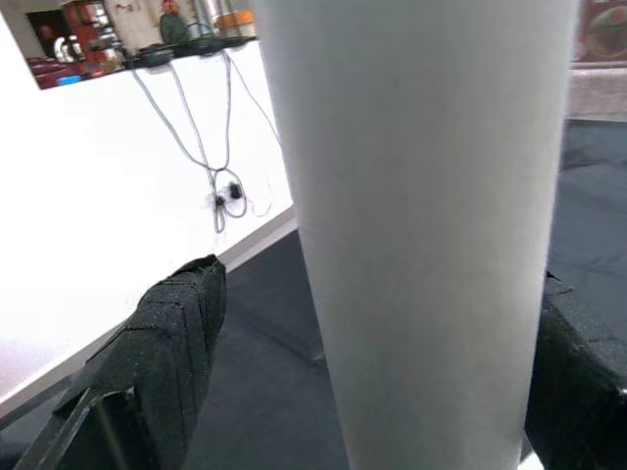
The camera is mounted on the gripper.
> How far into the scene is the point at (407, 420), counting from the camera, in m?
~0.066 meters
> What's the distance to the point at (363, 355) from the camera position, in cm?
~6.5 centimeters
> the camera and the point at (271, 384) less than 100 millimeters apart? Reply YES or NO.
NO
